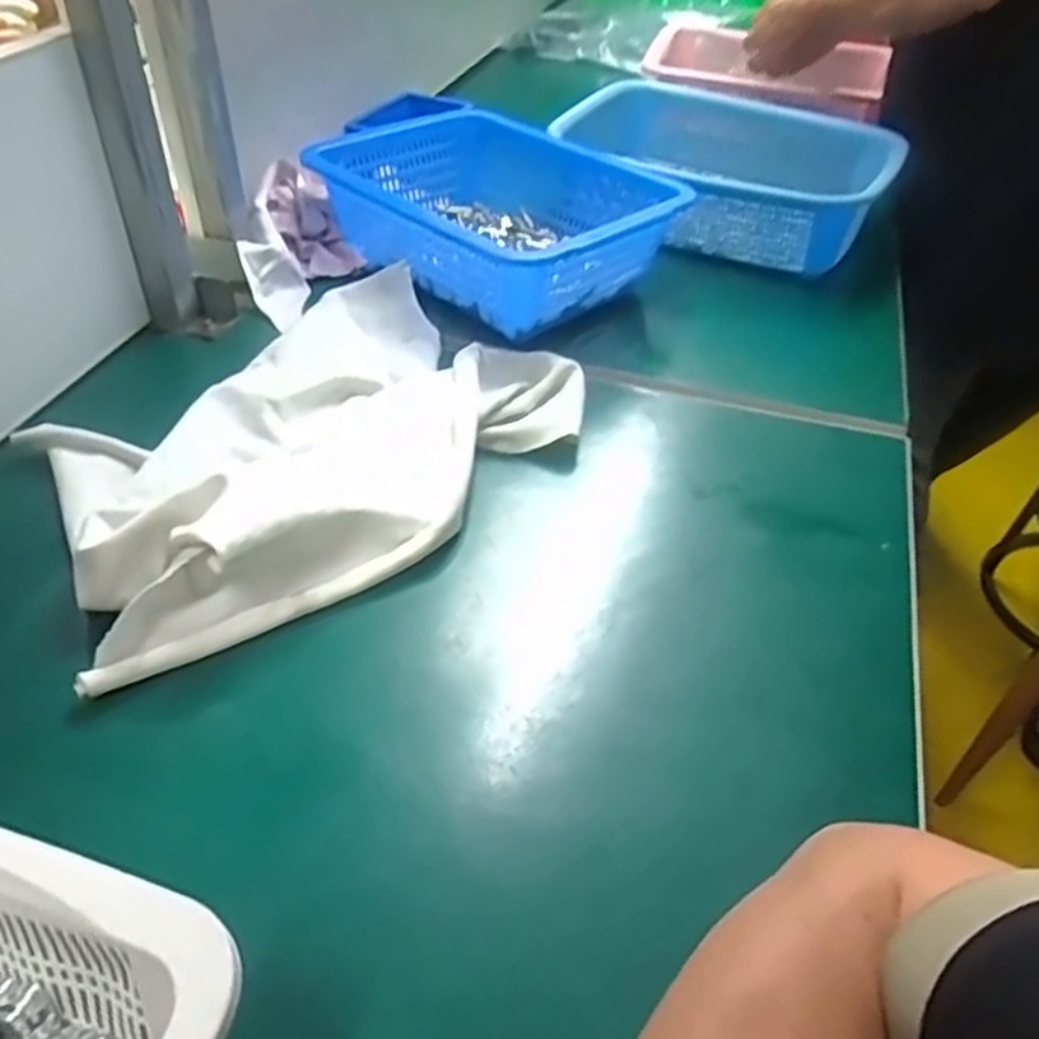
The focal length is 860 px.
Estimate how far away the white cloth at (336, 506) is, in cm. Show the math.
Edge pixels: (75, 601), (582, 369)
Physical size ≈ 38.0 cm
Apparent size = √((582 - 75)² + (601 - 369)²) = 558 px
Distance = focal length · physical size / apparent size = 860 · 38.0 / 558 = 58.6 cm
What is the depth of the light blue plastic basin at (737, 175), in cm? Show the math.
Edge pixels: (551, 122), (884, 192)
Physical size ≈ 35.9 cm
Apparent size = √((884 - 551)² + (192 - 122)²) = 340 px
Distance = focal length · physical size / apparent size = 860 · 35.9 / 340 = 90.8 cm
